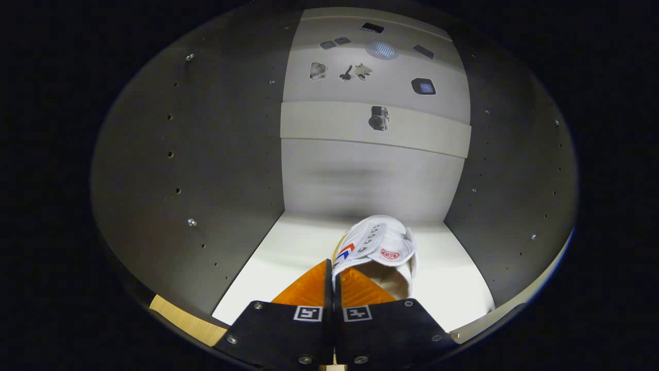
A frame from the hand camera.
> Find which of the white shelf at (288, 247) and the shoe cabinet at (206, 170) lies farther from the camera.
That would be the white shelf.
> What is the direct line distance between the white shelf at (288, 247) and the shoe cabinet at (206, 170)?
They're about 16.9 centimetres apart.
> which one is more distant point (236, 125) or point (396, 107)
Point (396, 107) is more distant.
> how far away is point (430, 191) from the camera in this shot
27.8 centimetres.
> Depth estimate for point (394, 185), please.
The camera is 28.4 centimetres from point (394, 185).
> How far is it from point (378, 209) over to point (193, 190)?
It's about 29.0 centimetres.
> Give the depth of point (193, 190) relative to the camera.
Looks like 11.3 centimetres.
